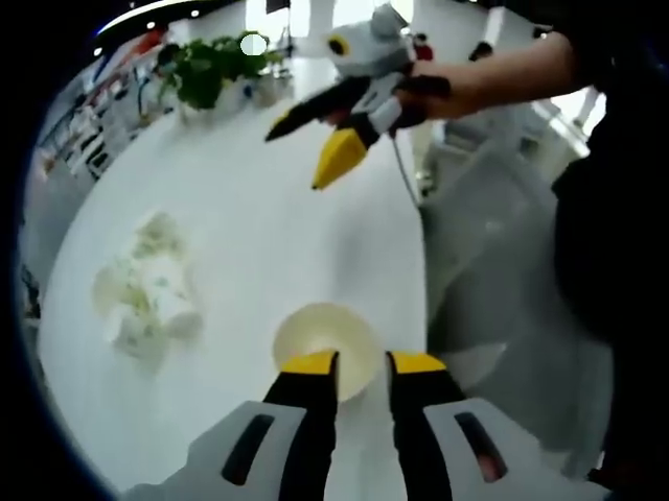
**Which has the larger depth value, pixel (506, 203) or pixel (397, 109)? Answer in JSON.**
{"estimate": "pixel (506, 203)"}

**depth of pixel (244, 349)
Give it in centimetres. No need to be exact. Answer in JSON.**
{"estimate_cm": 21}

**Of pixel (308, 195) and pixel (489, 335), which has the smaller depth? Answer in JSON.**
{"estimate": "pixel (489, 335)"}

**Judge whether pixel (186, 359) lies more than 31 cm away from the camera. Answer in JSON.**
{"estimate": false}

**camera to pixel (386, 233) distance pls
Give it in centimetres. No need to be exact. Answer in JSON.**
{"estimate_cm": 31}

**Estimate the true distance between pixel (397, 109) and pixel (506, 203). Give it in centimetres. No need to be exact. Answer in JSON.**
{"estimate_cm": 18}

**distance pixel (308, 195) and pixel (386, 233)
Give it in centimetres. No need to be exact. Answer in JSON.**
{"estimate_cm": 13}

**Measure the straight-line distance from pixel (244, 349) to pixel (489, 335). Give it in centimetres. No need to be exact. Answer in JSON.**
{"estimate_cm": 26}

